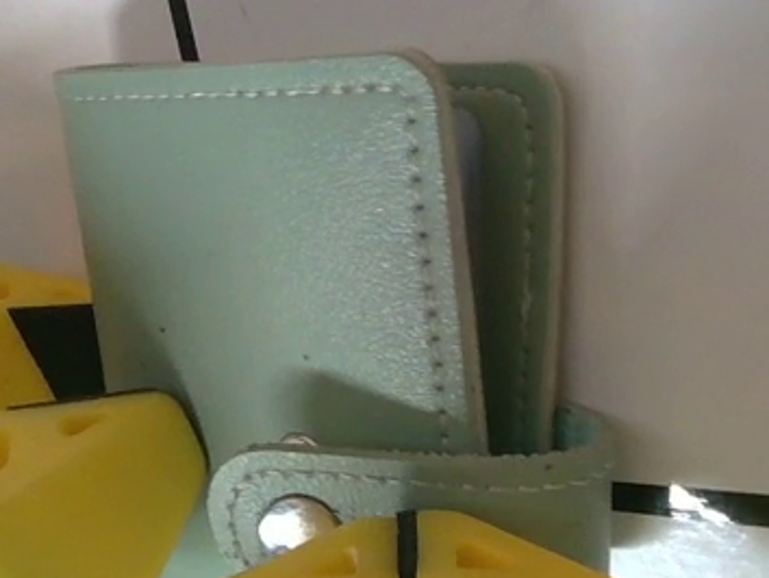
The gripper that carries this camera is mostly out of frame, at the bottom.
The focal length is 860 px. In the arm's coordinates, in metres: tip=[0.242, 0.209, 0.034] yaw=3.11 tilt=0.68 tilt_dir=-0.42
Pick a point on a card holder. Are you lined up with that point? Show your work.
Card holder: at (272, 248)
Spot straight below the gripper: (522, 471)
Error right in the image ≈ -0.019 m
Error up in the image ≈ 0.032 m
Image right, in the arm's axes = (cos(yaw), sin(yaw)) = (cos(3.11), sin(3.11)) = (-1.000, 0.032)
Image up, in the arm's axes = (-sin(yaw), cos(yaw)) = (-0.032, -1.000)
Move = error right × image right + error up × image up = -0.019 × (-1.000, 0.032) + 0.032 × (-0.032, -1.000) = (0.018, -0.033) m
Target = tip + move = (0.242, 0.209) + (0.018, -0.033) = (0.260, 0.176) m
Length of the move = √(0.018² + (-0.033)²) = 0.038 m
Lined up (within 0.02 m)? 0.038 ≥ 0.02, so no
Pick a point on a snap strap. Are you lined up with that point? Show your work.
Snap strap: at (413, 487)
Spot straight below the gripper: (522, 471)
Error right in the image ≈ 0.001 m
Error up in the image ≈ 0.009 m
Image right, in the arm's axes = (cos(yaw), sin(yaw)) = (cos(3.11), sin(3.11)) = (-1.000, 0.032)
Image up, in the arm's axes = (-sin(yaw), cos(yaw)) = (-0.032, -1.000)
Move = error right × image right + error up × image up = 0.001 × (-1.000, 0.032) + 0.009 × (-0.032, -1.000) = (-0.001, -0.009) m
Target = tip + move = (0.242, 0.209) + (-0.001, -0.009) = (0.241, 0.200) m
Length of the move = √((-0.001)² + (-0.009)²) = 0.009 m
Lined up (within 0.02 m)? 0.009 < 0.02, so yes
